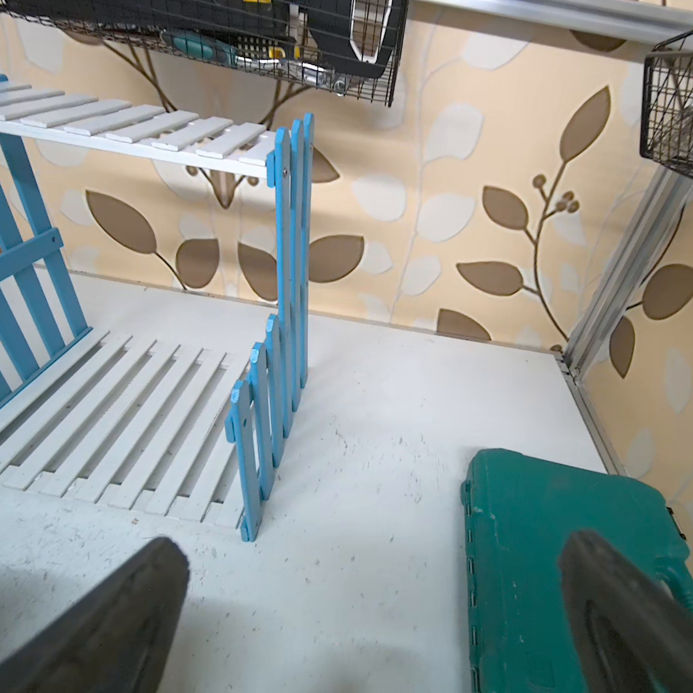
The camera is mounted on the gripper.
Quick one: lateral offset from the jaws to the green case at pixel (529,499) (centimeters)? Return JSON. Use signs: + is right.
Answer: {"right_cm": 14.7}
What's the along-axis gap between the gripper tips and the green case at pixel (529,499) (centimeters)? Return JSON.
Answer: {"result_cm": 19.8}
